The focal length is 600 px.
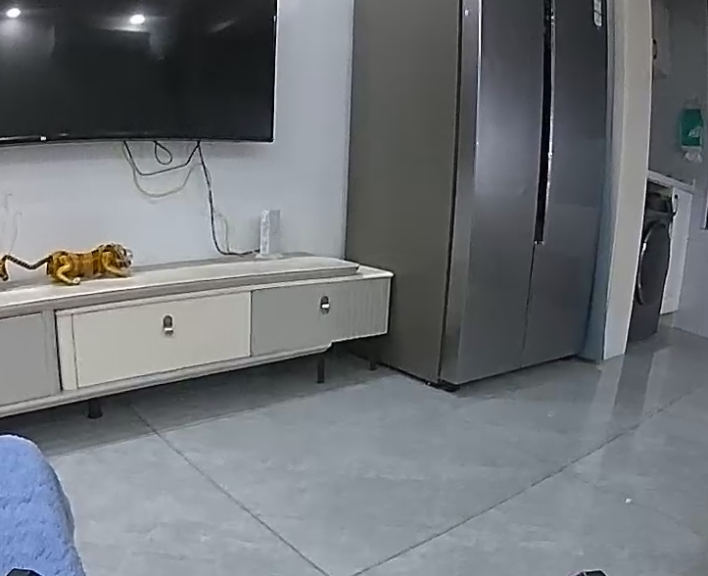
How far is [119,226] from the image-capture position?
70.39 inches

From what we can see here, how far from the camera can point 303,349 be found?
199.0 cm

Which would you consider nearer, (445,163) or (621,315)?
(445,163)

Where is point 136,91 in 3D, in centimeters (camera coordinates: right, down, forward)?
(-64.0, -62.3, 168.9)

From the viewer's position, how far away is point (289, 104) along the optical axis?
7.020ft

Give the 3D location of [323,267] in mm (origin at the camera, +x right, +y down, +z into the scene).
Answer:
(-102, -69, 2056)

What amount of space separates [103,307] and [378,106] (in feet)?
4.09

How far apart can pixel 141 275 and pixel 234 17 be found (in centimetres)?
91.7

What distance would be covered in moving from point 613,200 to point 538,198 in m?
0.56

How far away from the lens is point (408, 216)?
2125 millimetres

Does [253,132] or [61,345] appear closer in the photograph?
[61,345]

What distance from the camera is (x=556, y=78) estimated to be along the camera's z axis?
6.959ft

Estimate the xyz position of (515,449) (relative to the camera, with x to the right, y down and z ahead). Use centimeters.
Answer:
(47.3, 45.1, 165.4)

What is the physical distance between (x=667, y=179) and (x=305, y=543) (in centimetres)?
297.6

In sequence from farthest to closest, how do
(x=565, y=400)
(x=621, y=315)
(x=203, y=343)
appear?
(x=621, y=315) > (x=565, y=400) > (x=203, y=343)

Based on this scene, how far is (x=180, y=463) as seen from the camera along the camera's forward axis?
141.1 centimetres

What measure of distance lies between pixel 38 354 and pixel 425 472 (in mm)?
1052

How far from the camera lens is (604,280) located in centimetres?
255.6

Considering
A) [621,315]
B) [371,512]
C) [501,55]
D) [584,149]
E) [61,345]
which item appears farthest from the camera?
[621,315]

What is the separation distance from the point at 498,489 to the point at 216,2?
5.556 feet

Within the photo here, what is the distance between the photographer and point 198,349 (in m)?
1.73

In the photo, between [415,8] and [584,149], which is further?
[584,149]

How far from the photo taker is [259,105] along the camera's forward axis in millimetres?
1971
